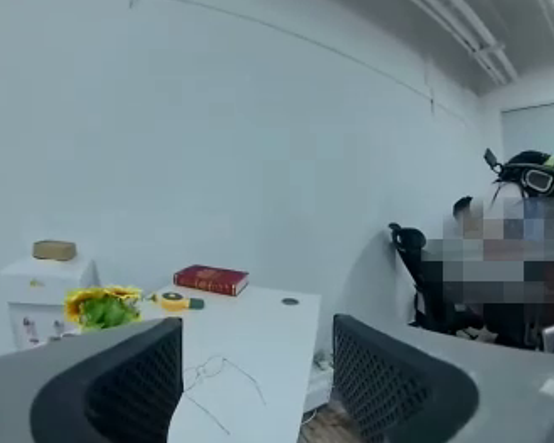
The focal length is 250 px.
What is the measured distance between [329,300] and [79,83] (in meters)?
1.934

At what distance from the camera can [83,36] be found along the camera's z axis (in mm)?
855

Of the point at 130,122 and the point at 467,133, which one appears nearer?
the point at 130,122

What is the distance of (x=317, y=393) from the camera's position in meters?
1.330

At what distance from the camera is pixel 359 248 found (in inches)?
72.06

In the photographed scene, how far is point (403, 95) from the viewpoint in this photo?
200.9cm

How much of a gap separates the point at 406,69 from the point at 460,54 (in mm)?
1743

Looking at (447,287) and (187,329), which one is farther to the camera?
(447,287)

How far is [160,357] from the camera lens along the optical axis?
7.6 centimetres

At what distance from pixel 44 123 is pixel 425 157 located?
2.843 m

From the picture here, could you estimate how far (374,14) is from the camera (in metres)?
1.804

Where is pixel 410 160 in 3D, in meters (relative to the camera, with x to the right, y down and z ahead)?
(1.183, -0.515, 2.086)

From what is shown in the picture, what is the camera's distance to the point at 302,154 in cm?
151.5

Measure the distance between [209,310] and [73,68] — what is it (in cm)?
125.8

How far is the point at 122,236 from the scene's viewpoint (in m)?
1.073

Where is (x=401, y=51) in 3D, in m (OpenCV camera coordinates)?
(1.224, -1.593, 2.001)

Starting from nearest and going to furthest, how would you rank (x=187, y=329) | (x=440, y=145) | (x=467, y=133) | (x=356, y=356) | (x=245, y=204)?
(x=356, y=356), (x=187, y=329), (x=245, y=204), (x=440, y=145), (x=467, y=133)

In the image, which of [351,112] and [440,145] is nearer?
[351,112]

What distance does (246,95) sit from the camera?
1.306 m

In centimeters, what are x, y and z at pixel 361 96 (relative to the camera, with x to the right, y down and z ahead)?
(64.8, -92.7, 174.2)

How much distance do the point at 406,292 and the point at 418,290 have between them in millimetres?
430

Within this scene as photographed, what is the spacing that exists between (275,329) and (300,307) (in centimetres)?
20.6

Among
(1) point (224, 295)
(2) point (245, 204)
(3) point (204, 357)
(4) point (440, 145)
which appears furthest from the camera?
(4) point (440, 145)
